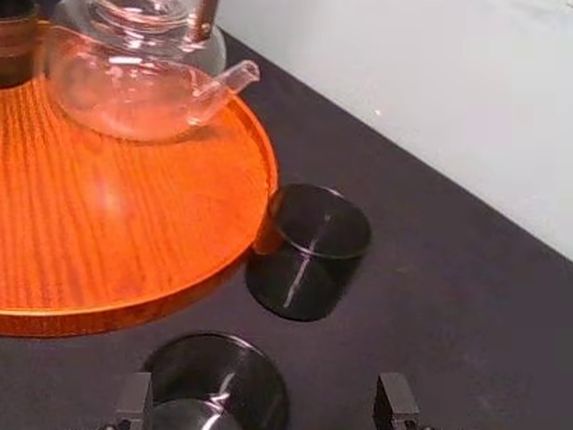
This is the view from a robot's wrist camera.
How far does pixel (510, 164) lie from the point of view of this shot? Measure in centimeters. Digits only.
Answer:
49.2
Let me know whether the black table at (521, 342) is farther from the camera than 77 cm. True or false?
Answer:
false
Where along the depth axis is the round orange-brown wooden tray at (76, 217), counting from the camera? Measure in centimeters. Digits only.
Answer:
34.5
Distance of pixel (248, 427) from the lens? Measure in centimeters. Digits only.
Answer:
26.9
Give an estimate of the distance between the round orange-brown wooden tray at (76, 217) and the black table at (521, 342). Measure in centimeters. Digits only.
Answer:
31.0
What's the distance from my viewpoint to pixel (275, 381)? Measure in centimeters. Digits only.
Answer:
24.9
